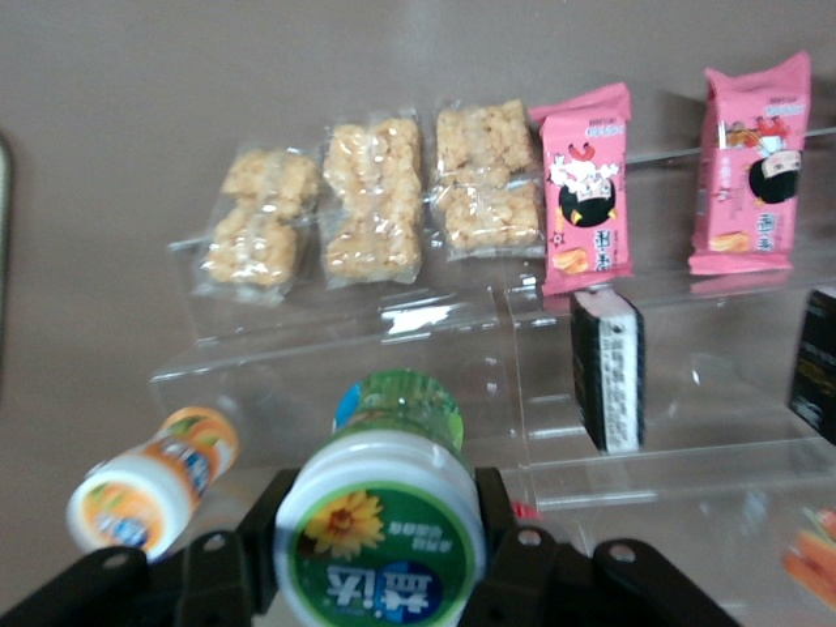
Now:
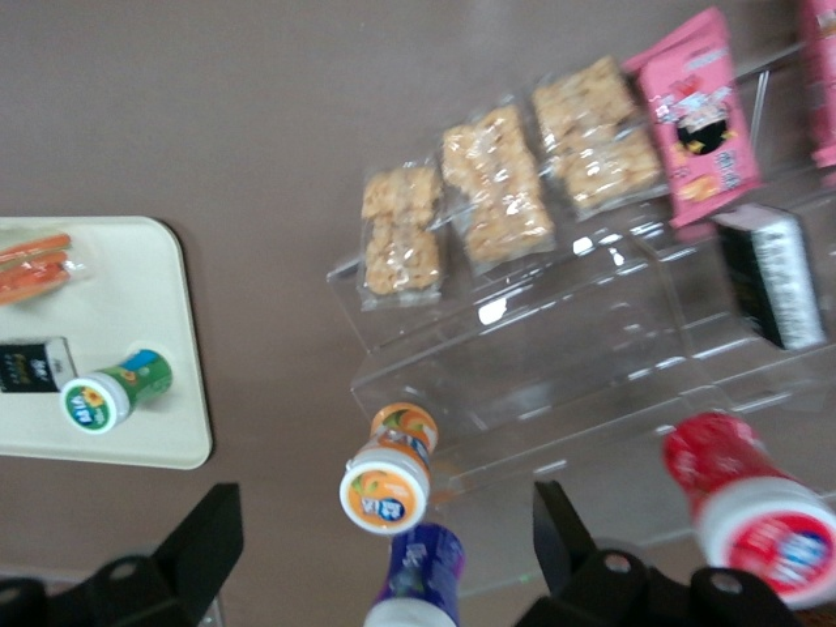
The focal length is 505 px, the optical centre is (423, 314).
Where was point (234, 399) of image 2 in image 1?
[33, 356]
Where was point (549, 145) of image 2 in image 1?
[438, 173]
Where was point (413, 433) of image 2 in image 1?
[199, 446]
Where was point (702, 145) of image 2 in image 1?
[579, 217]
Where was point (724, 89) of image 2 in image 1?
[613, 167]
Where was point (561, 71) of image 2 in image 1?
[472, 101]
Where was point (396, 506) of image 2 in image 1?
[139, 529]
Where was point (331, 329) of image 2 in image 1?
[165, 306]
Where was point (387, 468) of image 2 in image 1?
[139, 483]
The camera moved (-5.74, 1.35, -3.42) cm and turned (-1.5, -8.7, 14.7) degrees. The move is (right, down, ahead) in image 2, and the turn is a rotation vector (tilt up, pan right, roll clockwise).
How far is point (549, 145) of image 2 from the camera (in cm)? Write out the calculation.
Same point in image 1: (438, 173)
Lens distortion: small
With the camera's turn undone = (438, 173) rotated by (1.5, 8.7, -14.7) degrees = (476, 148)
Parallax in x = 476 - 549 = -73 px
Pixels from centre = 476 - 423 = 53 px
Depth = (focal length * move right - pixels from centre * move ahead) / parallax = (505 * (-5.74) - 53 * (-3.42)) / (-73) = (-2898.7 - (-181.26)) / (-73) = -2717.44 / (-73) = 37.2 cm
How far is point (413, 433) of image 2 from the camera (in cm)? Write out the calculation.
Same point in image 1: (199, 446)
Lens distortion: small
With the camera's turn undone = (199, 446) rotated by (1.5, 8.7, -14.7) degrees = (322, 466)
Parallax in x = 322 - 413 = -91 px
Pixels from centre = 322 - 423 = -101 px
Depth = (focal length * move right - pixels from centre * move ahead) / parallax = (505 * (-5.74) - (-101) * (-3.42)) / (-91) = (-2898.7 - 345.42) / (-91) = -3244.12 / (-91) = 35.6 cm
